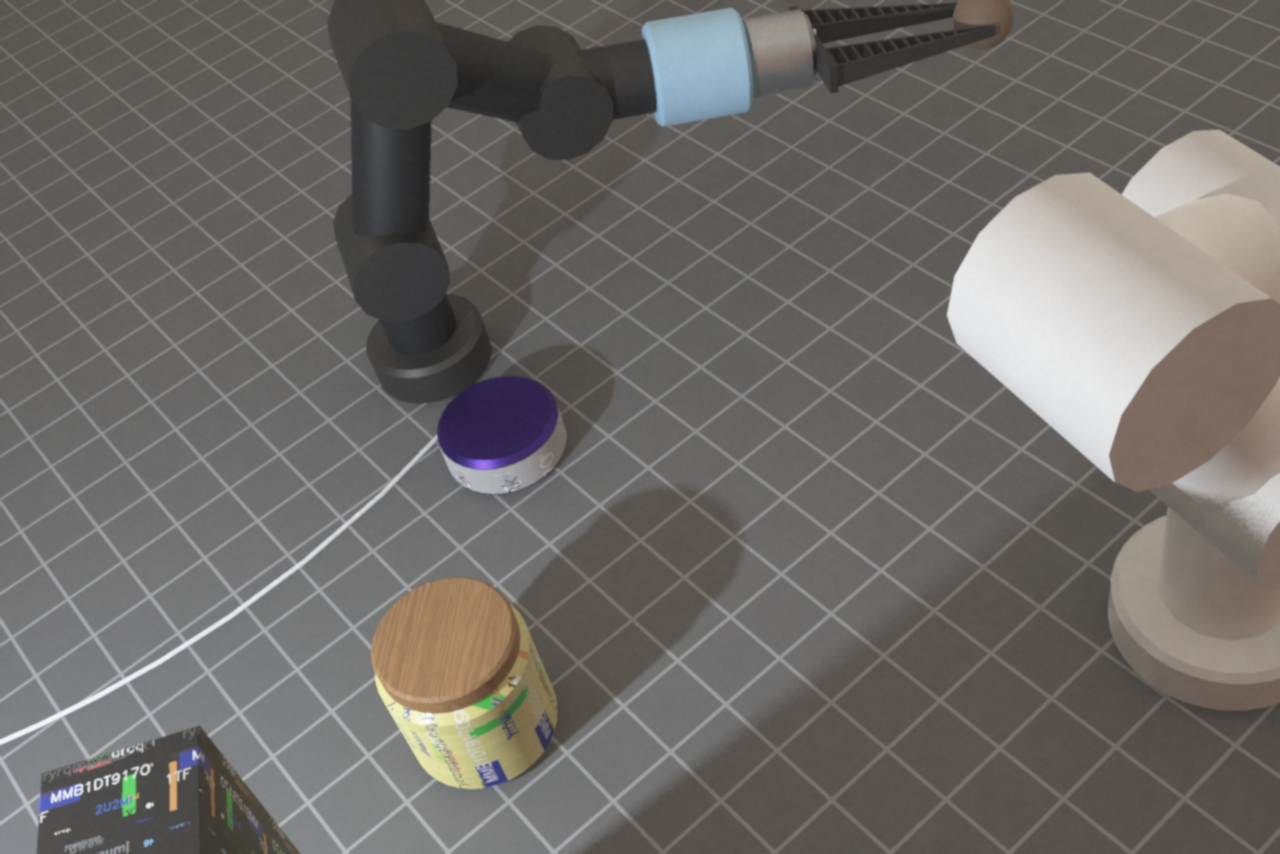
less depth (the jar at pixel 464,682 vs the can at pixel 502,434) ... jar
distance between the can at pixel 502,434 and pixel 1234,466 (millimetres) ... 485
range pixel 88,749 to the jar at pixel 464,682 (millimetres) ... 291
